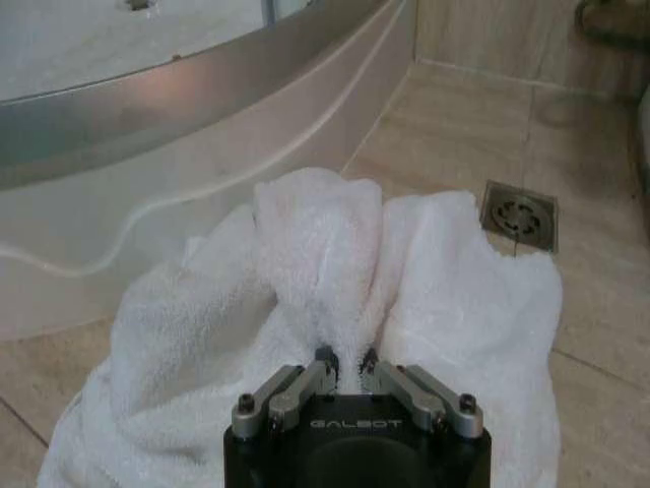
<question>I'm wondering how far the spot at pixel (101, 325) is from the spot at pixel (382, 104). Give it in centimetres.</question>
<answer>50.7</answer>
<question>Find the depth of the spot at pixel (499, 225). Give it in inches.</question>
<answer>17.1</answer>
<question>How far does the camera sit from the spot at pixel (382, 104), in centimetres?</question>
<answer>61.8</answer>
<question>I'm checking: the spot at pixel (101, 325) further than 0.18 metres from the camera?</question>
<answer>Yes</answer>
